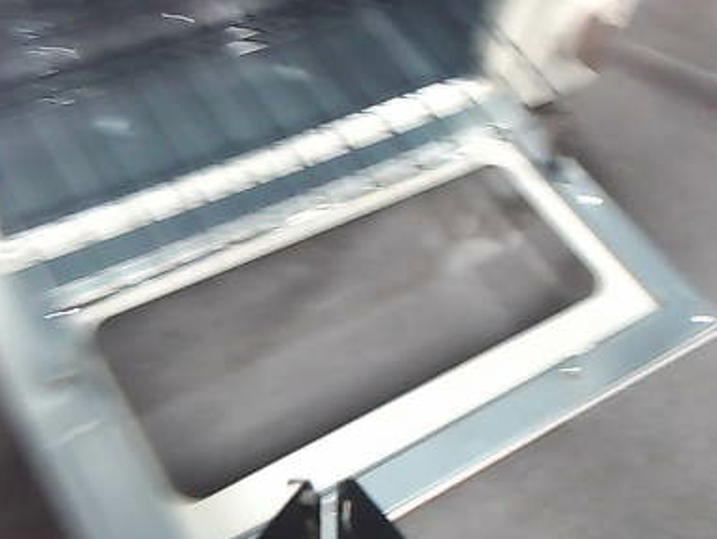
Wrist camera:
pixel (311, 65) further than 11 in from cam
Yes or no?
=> Yes
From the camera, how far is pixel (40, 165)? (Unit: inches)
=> 16.0
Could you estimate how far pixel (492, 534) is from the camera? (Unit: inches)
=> 14.3
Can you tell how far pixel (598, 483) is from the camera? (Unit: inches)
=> 15.2
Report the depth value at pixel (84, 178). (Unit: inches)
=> 15.9
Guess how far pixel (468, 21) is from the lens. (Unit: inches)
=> 17.1
